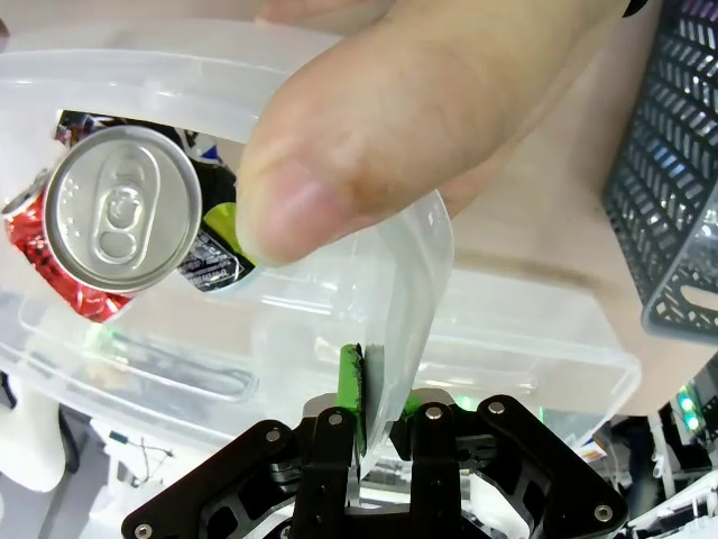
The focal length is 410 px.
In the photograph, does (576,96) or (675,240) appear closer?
(675,240)

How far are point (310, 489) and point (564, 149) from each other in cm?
28.0

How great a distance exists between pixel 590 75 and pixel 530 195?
0.347 ft

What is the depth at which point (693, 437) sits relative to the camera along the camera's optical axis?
1.33 meters

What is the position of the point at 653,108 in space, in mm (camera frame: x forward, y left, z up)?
(207, -199, 115)

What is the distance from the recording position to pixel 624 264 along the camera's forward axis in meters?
0.32

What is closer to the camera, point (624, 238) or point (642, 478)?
point (624, 238)

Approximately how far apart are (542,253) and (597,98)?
141 mm

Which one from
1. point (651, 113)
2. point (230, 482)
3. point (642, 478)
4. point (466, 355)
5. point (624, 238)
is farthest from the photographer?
point (642, 478)

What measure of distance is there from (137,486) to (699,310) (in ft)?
4.09

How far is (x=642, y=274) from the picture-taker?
0.700 ft

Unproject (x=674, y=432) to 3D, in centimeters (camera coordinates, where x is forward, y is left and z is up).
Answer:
(141.2, -149.6, -73.5)

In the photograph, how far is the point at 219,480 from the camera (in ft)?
0.28

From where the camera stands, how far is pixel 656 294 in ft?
0.63

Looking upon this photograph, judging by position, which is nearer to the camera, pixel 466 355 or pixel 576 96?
pixel 576 96

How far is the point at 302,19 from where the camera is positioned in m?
0.23

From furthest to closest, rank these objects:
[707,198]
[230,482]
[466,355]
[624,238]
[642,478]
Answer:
[642,478], [466,355], [624,238], [707,198], [230,482]

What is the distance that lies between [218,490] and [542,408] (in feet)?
1.63

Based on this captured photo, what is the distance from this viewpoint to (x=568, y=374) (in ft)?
1.41

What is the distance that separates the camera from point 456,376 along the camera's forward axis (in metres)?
0.46

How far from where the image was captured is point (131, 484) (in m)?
0.92

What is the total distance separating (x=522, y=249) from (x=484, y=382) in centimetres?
19.7

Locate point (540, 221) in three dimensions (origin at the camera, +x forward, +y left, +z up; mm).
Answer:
(306, -146, 45)
